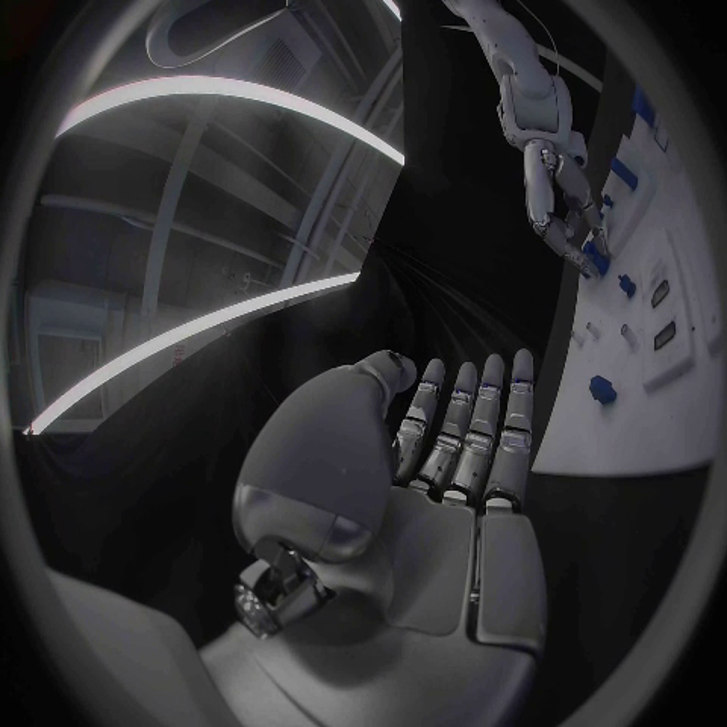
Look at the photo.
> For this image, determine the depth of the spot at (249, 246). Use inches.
Estimated at 78.0 in.
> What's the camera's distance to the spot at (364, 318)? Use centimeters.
About 126.0 cm.
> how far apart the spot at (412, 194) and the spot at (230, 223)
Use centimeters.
Around 177.4 cm.
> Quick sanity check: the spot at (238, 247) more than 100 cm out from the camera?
Yes
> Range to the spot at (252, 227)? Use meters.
1.893 m from the camera.
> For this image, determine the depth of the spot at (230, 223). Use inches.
Maybe 65.9 in.
